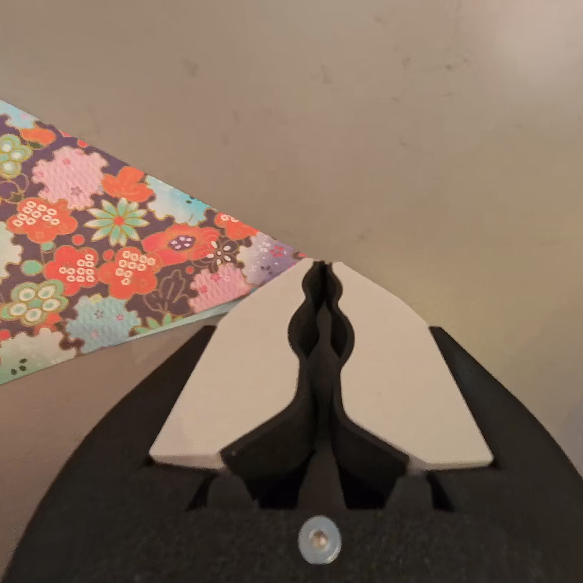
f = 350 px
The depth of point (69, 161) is 14 cm.
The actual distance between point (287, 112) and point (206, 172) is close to 4 cm.
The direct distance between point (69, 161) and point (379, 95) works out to 13 cm.
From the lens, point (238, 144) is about 15 cm away.
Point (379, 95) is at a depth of 16 cm.
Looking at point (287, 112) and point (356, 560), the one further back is point (287, 112).
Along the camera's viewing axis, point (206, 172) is 15 cm out.
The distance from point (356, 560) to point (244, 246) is 12 cm.
